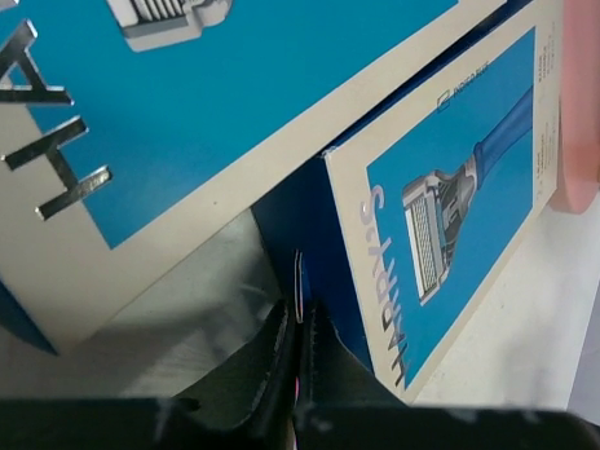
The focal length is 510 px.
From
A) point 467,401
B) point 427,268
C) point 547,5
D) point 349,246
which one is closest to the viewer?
point 349,246

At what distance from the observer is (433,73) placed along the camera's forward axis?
6.26 inches

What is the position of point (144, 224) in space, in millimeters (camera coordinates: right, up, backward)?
(-26, 0, -87)

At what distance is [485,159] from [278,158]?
4.80 inches

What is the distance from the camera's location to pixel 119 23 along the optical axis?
0.079 meters

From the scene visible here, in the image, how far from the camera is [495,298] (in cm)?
34.6

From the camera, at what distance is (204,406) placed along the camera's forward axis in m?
0.071

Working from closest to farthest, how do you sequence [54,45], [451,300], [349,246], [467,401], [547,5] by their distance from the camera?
1. [54,45]
2. [349,246]
3. [451,300]
4. [547,5]
5. [467,401]

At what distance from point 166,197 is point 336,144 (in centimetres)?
5.1

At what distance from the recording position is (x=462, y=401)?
32.8cm

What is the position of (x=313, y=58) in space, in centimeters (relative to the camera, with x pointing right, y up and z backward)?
(0.3, 3.7, -11.4)

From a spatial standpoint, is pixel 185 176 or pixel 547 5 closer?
pixel 185 176

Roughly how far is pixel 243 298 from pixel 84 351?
50 millimetres

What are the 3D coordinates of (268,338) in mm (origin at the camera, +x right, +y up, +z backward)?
(-7, -24, -107)

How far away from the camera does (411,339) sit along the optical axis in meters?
0.177

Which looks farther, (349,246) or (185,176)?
(349,246)

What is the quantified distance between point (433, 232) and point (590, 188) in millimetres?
271

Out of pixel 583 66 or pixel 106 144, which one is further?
pixel 583 66

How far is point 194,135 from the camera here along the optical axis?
0.302ft

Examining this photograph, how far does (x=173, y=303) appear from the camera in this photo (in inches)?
5.40

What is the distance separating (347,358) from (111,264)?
4.5cm

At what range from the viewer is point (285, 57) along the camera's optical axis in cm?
10.7

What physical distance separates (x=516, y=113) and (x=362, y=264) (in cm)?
12.3
